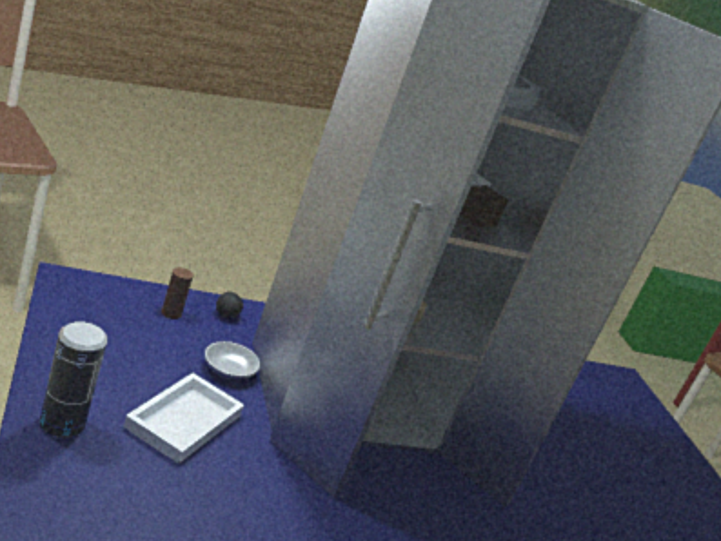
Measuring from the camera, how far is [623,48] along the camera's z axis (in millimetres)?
979

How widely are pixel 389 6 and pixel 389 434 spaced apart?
1.925 feet

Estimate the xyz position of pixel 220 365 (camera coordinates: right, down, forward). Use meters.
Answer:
(-0.200, 0.137, 1.242)

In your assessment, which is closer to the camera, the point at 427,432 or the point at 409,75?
the point at 409,75

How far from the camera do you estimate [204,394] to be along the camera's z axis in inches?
46.13

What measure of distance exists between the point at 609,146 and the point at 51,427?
731mm

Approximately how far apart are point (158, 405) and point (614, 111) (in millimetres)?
674

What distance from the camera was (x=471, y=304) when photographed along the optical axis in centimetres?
121.1

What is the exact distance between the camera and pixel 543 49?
3.751ft

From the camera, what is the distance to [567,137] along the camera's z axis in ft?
3.34

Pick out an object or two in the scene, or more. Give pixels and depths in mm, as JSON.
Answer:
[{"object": "cylinder", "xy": [177, 293], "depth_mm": 1290}, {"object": "bowl", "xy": [231, 360], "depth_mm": 1263}, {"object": "block", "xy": [483, 206], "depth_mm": 1107}, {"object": "can", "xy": [73, 380], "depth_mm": 978}]

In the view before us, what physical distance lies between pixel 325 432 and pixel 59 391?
1.045 feet

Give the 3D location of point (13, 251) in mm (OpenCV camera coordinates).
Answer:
(-1079, -60, 2693)

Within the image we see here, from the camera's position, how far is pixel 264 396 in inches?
47.96

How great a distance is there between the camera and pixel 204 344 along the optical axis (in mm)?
1283

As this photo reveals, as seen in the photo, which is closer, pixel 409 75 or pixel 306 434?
pixel 409 75

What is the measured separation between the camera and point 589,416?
58.15 inches
